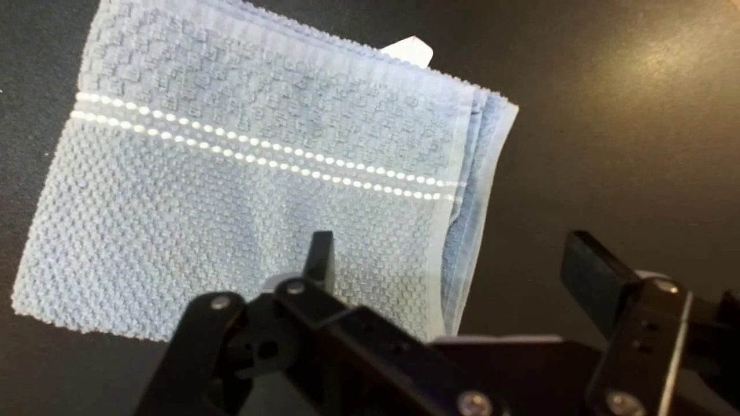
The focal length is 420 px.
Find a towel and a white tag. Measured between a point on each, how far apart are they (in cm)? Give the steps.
Towel: at (255, 208), depth ≈ 21.4 cm
White tag: at (411, 51), depth ≈ 24.9 cm
Gap in the image plane ≈ 12.3 cm
Depth gap = 24.9 - 21.4 = 3.5 cm
Distance = √(gap in the image plane² + depth gap²) = √(12.3² + 3.5²) = 12.8 cm
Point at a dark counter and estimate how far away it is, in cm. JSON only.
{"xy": [548, 174], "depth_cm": 26.4}
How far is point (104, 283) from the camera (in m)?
0.197
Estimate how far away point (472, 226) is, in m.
0.246
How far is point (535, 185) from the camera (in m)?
0.262
